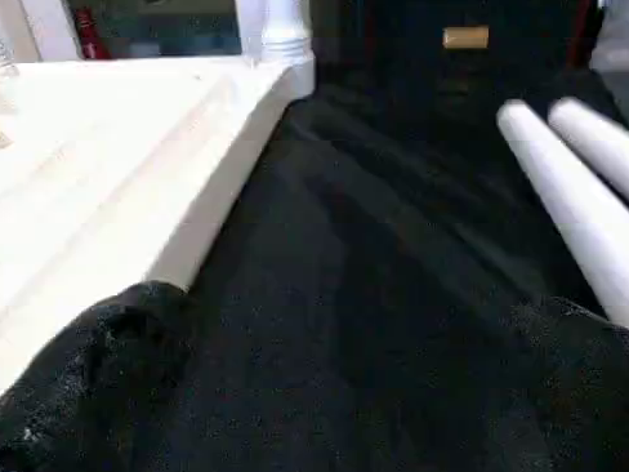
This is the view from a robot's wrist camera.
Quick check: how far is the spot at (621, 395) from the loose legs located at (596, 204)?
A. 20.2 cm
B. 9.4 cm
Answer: A
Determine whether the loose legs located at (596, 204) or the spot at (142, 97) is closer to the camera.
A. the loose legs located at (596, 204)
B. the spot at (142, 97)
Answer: A
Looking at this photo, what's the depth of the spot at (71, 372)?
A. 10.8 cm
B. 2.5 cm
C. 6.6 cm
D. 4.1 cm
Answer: C
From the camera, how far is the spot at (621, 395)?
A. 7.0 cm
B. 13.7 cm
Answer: A
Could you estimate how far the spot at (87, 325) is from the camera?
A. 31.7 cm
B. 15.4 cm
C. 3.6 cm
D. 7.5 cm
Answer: D
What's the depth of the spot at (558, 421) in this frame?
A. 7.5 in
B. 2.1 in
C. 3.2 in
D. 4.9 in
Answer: C
